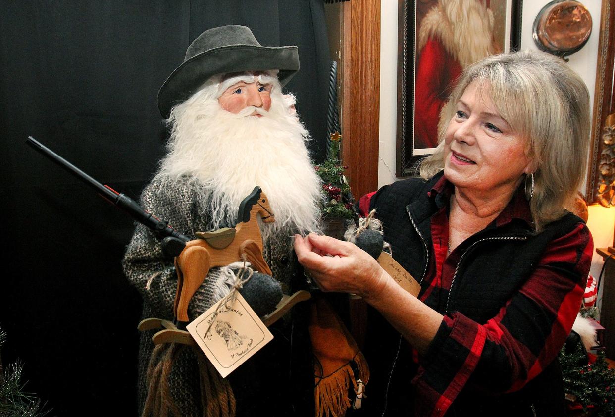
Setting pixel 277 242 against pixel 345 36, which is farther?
pixel 345 36

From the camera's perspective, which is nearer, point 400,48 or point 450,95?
point 450,95

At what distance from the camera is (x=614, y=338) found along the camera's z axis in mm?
2154

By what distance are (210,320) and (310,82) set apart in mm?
1022

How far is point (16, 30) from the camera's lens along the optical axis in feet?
3.34

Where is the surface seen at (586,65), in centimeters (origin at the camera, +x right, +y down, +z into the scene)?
(143, -73, 213)

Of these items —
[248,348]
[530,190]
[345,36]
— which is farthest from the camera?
[345,36]

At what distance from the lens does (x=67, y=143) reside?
1096mm

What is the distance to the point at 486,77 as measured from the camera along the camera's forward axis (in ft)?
3.33

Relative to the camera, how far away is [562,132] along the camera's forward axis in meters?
0.99

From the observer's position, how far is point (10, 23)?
3.32ft

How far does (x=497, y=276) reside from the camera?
98cm

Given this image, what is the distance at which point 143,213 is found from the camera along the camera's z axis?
0.76 metres

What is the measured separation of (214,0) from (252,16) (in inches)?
4.9

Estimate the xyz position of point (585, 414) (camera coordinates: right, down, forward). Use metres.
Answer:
(1.08, 0.80, 1.61)

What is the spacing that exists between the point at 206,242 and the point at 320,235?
26 centimetres

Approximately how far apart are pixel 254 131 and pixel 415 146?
107cm

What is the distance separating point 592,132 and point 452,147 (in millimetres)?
1599

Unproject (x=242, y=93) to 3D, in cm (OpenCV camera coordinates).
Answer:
(-15, -26, 95)

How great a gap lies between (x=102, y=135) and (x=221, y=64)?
46cm

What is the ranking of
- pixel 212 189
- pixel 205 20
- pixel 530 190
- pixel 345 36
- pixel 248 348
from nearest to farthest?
pixel 248 348 → pixel 212 189 → pixel 530 190 → pixel 205 20 → pixel 345 36

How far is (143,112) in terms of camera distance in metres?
1.20
